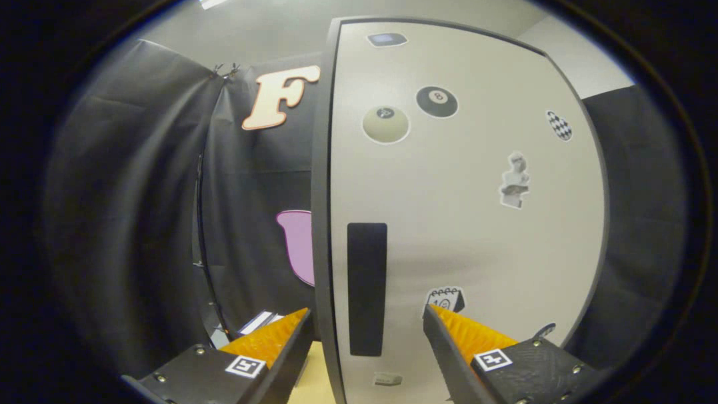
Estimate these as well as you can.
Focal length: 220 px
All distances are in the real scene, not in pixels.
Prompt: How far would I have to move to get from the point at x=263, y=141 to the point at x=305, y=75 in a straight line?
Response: roughly 31.2 centimetres

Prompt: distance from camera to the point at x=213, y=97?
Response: roughly 66.9 centimetres

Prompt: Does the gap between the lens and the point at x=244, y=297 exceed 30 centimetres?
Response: yes

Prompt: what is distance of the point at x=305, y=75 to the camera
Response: roughly 63.7 centimetres

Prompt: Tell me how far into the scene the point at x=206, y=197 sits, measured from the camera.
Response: roughly 66.8 centimetres

